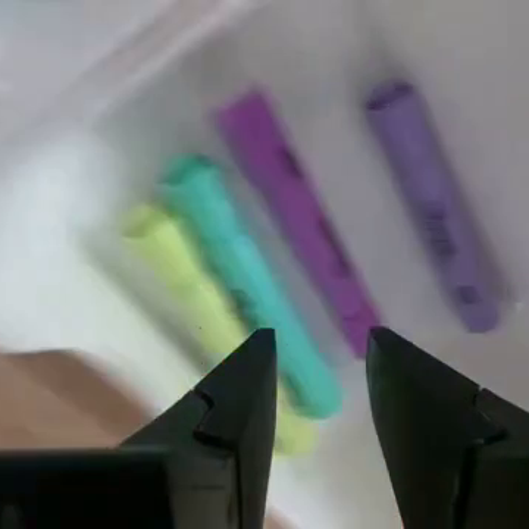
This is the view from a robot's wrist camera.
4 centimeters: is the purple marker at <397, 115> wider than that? no
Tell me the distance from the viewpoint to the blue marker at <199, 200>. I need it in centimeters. ~15.2 centimeters
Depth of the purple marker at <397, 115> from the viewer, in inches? ~6.5 inches
